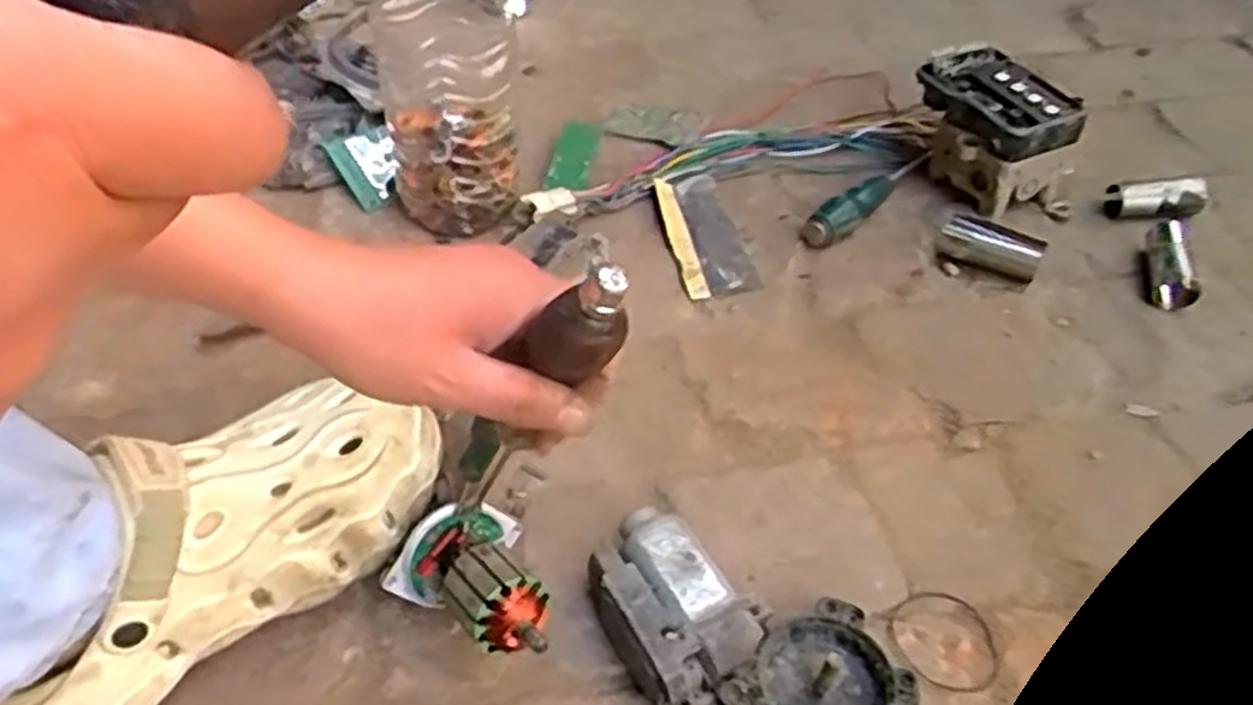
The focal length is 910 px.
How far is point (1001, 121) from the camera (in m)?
0.714
